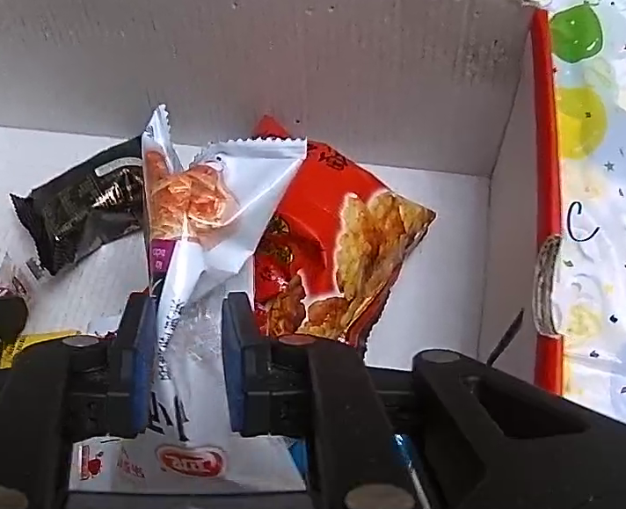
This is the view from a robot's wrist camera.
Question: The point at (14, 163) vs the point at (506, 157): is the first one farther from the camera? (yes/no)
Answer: Yes.

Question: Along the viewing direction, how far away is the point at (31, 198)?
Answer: 27.7 cm.

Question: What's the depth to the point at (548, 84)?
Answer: 19.7 cm.

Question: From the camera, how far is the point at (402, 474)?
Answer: 6.8 cm.

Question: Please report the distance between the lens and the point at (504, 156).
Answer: 26.3 cm.

